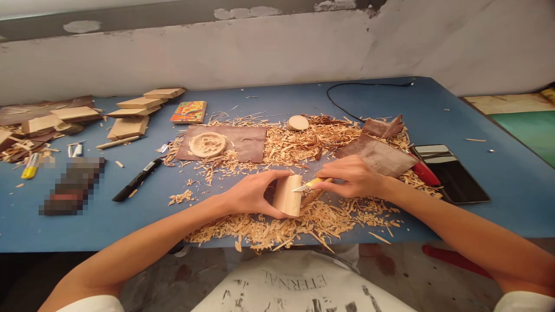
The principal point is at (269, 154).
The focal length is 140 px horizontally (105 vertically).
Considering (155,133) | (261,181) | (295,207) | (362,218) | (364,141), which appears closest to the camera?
(295,207)

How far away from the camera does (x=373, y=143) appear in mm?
323

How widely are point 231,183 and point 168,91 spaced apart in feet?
1.476

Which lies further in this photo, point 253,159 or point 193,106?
point 193,106

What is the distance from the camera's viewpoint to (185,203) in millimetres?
295

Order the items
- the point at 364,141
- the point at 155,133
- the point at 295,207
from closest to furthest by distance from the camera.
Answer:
the point at 295,207 → the point at 364,141 → the point at 155,133

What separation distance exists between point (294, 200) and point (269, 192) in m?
0.093

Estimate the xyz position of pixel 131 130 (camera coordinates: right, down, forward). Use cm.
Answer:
(-38.5, -9.0, 38.2)

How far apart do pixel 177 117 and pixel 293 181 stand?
0.414 meters

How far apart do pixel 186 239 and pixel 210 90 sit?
1.899ft

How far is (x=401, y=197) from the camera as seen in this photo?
0.223m

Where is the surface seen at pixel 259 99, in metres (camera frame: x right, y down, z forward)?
(-0.031, -0.245, 0.454)

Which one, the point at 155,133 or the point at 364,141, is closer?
the point at 364,141

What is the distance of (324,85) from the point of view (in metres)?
0.476

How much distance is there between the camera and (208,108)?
1.460 feet

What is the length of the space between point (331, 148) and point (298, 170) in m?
0.115

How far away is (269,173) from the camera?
240 millimetres

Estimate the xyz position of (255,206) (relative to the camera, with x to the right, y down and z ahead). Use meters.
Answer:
(-0.023, 0.121, 0.238)

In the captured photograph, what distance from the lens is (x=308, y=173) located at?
1.023 ft

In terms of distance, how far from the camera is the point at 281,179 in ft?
0.946

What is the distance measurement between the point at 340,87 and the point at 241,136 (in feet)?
1.333

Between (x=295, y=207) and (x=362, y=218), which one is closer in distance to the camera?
(x=295, y=207)

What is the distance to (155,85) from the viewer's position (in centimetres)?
47.5
